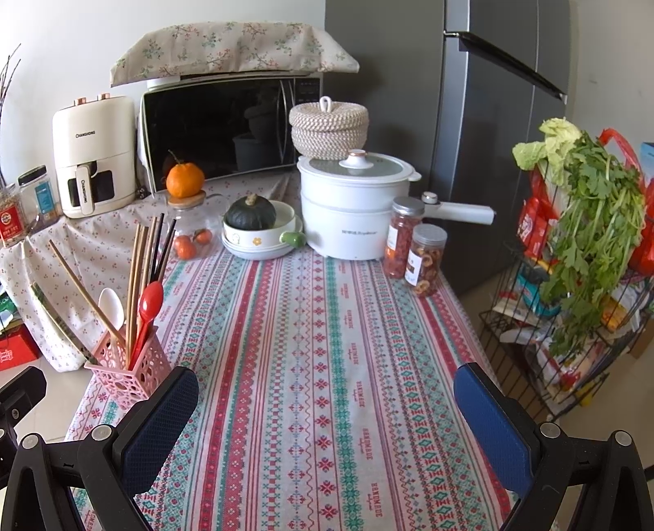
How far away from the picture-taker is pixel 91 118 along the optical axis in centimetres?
46.9

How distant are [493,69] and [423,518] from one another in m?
0.914

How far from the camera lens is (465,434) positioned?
0.984 feet

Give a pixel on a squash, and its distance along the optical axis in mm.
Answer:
[250,214], 575 mm

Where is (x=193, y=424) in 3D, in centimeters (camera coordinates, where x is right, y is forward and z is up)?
(-16.6, 31.0, -18.4)

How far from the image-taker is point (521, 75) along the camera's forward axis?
2.089ft

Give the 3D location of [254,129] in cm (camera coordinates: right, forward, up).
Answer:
(-18.7, 68.4, 36.7)

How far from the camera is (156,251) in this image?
0.284 metres

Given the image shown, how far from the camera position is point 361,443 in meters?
0.304

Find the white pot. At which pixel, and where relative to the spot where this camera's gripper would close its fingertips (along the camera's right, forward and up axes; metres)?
[352,217], offset (0.043, 0.416, 0.142)

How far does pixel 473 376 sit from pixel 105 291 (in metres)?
0.369

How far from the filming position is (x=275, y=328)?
46.0 cm

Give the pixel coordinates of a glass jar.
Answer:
[190, 237]

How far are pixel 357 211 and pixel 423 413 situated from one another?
36.0 centimetres

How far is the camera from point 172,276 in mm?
548

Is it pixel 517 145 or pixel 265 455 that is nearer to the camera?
pixel 265 455

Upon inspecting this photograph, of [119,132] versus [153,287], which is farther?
[119,132]

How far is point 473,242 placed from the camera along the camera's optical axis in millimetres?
891

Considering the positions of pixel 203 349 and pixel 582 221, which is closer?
pixel 582 221

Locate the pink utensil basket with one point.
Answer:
(131,378)

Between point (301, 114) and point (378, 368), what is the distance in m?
0.496
